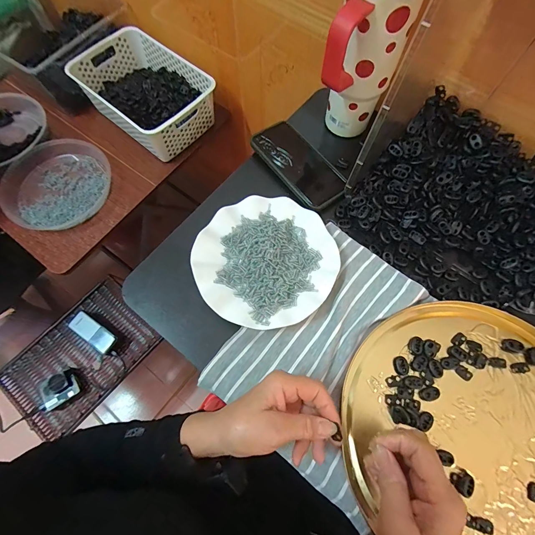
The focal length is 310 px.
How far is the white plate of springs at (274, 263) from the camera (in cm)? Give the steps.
Edge pixels: (189, 262), (340, 262)
Actual span: about 19.9 cm
Span in pixels = 340 - 189 = 151 px
Depth = focal length * actual span / span in pixels = 310 * 19.9 / 151 = 40.9 cm
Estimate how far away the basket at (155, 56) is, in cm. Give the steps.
Edge pixels: (92, 45), (202, 134)
Actual span: about 34.2 cm
Span in pixels = sqrt((202 - 92)^2 + (134 - 45)^2) = 141 px
Depth = focal length * actual span / span in pixels = 310 * 34.2 / 141 = 75.2 cm
